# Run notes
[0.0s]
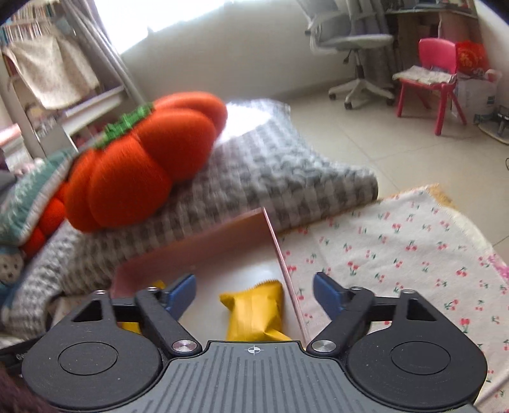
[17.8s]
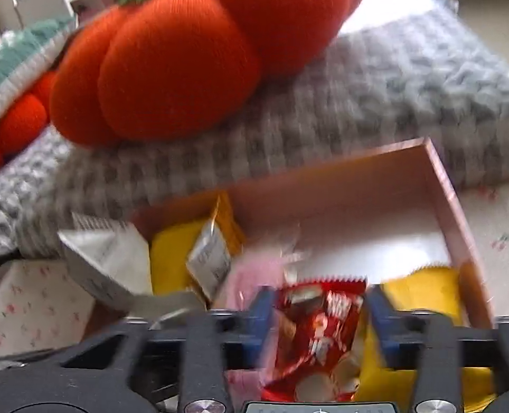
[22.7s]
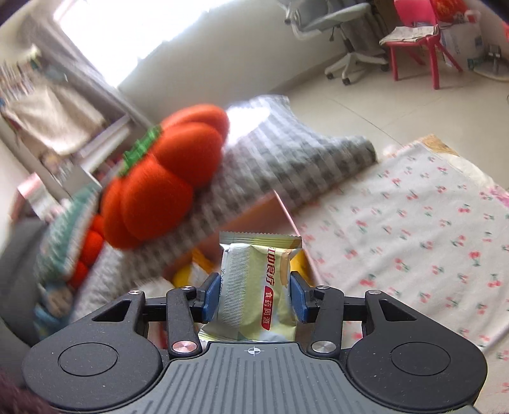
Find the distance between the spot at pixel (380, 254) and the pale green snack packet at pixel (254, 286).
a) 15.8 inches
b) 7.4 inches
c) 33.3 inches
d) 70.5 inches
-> b)
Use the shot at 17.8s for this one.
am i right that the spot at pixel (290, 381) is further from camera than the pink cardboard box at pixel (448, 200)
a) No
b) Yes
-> a)
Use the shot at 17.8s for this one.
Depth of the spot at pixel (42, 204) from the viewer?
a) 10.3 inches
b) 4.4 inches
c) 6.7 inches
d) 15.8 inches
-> d)
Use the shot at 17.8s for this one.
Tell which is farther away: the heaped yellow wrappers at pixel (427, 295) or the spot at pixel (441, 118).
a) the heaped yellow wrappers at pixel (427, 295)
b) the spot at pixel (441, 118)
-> b)
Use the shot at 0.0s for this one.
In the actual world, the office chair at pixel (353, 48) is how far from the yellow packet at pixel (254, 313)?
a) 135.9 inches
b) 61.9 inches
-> b)
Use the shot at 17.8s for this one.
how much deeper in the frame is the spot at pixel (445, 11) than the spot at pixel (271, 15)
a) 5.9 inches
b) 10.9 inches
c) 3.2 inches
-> a)
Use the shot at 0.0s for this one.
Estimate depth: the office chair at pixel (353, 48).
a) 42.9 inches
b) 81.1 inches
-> a)
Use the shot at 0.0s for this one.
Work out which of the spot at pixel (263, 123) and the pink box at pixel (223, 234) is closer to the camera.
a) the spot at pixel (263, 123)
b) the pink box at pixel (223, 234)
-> b)
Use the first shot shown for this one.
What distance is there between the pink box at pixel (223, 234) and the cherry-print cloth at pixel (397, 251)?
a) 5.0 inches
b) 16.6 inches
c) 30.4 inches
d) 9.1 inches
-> d)
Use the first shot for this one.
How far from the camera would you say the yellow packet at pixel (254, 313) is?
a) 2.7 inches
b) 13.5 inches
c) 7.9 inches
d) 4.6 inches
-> c)
